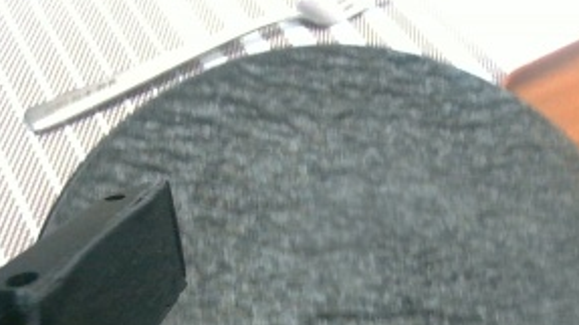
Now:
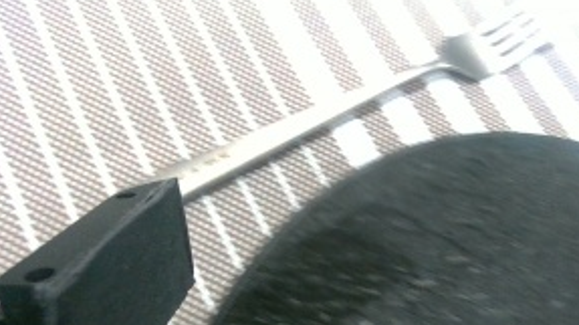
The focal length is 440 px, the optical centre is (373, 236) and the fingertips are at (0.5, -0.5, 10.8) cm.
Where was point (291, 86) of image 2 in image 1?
[166, 31]
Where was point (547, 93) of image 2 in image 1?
[384, 32]
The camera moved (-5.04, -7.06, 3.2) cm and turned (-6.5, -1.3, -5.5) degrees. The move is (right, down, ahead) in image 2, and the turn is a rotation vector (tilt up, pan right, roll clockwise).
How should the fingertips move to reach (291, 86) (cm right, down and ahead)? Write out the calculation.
Same point in image 1: (166, 31)
Lens distortion: small
Corrected for the turn = (166, 31) rotated by (6.5, 1.3, 5.5) degrees = (189, -51)
Shift in y = -51 − 86 = -137 px
Pixels from centre = -51 − 236 = -287 px
Depth = (focal length × move down − pixels from centre × move ahead) / shift = (440 × (-7.06) − (-287) × 3.2) / (-137) = (-3106.4 − (-918.4)) / (-137) = -2188 / (-137) = 16.0 cm
Right of the camera = (x − centre x) × depth / focal length = (291 − 373) × 16.0 / 440 = -3.0 cm
Down from the camera = (y − centre y) × depth / focal length = (86 − 236) × 16.0 / 440 = -5.5 cm
From the fingertips = (right, down, depth) − fingertips = (-3.0, -5.5, 16.0) − (0.5, -0.5, 10.8) = (-3.5, -5.0, 5.2) cm
Between the fingers? no
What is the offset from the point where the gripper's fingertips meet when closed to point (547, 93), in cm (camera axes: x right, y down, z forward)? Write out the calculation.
Same point in image 1: (384, 32)
Lens distortion: small
Corrected for the turn = (384, 32) rotated by (6.5, 1.3, 5.5) degrees = (418, -30)
Shift in x = 418 − 547 = -129 px
Pixels from centre = 418 − 373 = 45 px
Depth = (focal length × move right − pixels from centre × move ahead) / shift = (440 × (-5.04) − 45 × 3.2) / (-129) = (-2217.6 − 144) / (-129) = -2361.6 / (-129) = 18.3 cm
Right of the camera = (x − centre x) × depth / focal length = (547 − 373) × 18.3 / 440 = 7.2 cm
Down from the camera = (y − centre y) × depth / focal length = (93 − 236) × 18.3 / 440 = -5.9 cm
From the fingertips = (right, down, depth) − fingertips = (7.2, -5.9, 18.3) − (0.5, -0.5, 10.8) = (6.7, -5.4, 7.5) cm
Between the fingers? no
